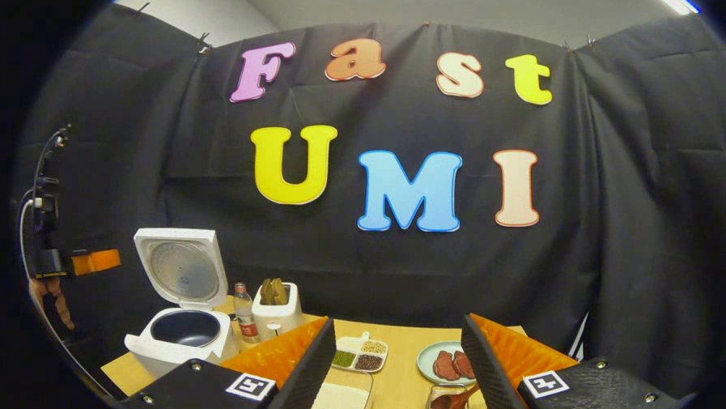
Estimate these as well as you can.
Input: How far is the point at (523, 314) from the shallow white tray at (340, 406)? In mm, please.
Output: 716 mm
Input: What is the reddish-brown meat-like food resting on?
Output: A round, pale plate
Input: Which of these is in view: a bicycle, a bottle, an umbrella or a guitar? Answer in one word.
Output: Bottle
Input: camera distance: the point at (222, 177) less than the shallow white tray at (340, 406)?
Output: no
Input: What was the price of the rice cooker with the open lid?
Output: Can't tell from the photo
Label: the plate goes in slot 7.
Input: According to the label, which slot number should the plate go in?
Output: The plate should go in slot 7.
